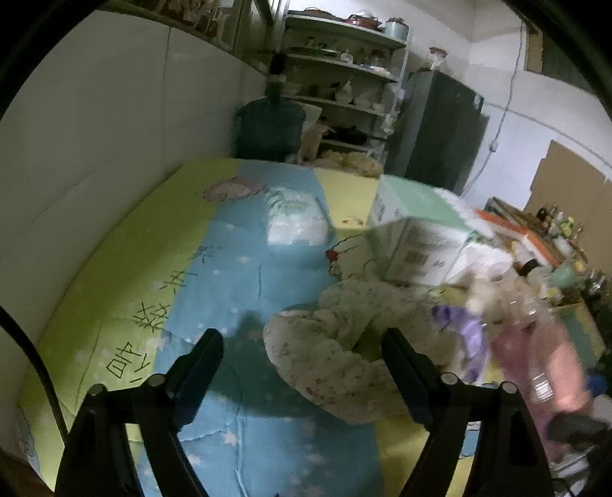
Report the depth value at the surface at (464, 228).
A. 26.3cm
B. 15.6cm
B.
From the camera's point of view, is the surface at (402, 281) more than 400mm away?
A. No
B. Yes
A.
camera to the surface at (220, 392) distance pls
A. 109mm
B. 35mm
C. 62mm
A.
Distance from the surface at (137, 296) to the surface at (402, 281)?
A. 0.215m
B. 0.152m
A.
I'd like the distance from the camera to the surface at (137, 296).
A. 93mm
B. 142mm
B.
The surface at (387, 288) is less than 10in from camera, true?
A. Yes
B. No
A.
